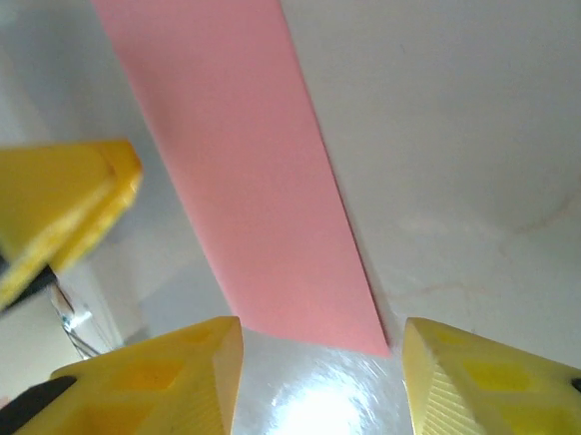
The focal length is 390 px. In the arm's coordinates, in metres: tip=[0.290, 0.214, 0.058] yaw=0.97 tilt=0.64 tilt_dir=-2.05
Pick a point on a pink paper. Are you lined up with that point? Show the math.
Pink paper: at (196, 28)
Spot straight below the gripper: (406, 244)
Gap right in the image ≈ -0.087 m
Gap up in the image ≈ 0.057 m
Image right, in the arm's axes = (cos(yaw), sin(yaw)) = (cos(0.97), sin(0.97)) = (0.565, 0.825)
Image up, in the arm's axes = (-sin(yaw), cos(yaw)) = (-0.825, 0.565)
Move = gap right × image right + gap up × image up = -0.087 × (0.565, 0.825) + 0.057 × (-0.825, 0.565) = (-0.096, -0.040) m
New position = tip + move = (0.290, 0.214) + (-0.096, -0.040) = (0.194, 0.174) m
Distance to move = √((-0.096)² + (-0.040)²) = 0.104 m
Lined up (within 0.02 m)? 0.104 ≥ 0.02, so no
